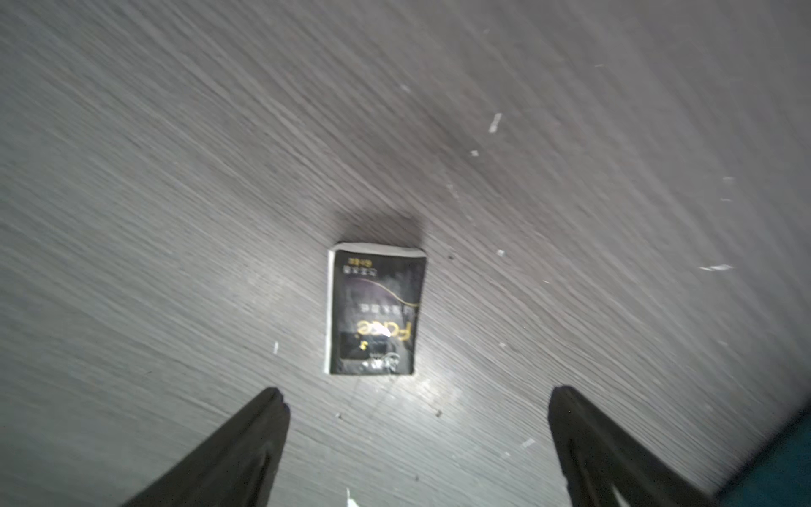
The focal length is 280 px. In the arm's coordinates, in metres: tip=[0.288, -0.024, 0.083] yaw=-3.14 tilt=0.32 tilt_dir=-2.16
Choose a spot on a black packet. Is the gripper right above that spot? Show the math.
Black packet: at (376, 311)
Going straight down, the gripper lands at: (394, 332)
Error right in the image ≈ -0.008 m
Error up in the image ≈ 0.011 m
Image right, in the arm's axes = (cos(yaw), sin(yaw)) = (cos(-3.14), sin(-3.14)) = (-1.000, -0.002)
Image up, in the arm's axes = (-sin(yaw), cos(yaw)) = (0.002, -1.000)
Move = error right * image right + error up * image up = -0.008 * (-1.000, -0.002) + 0.011 * (0.002, -1.000) = (0.008, -0.011) m
Goal = tip + move = (0.288, -0.024) + (0.008, -0.011) = (0.296, -0.035) m
Distance to move = sqrt(0.008^2 + (-0.011)^2) = 0.014 m
Lined up (within 0.02 m)? 0.014 < 0.02, so yes
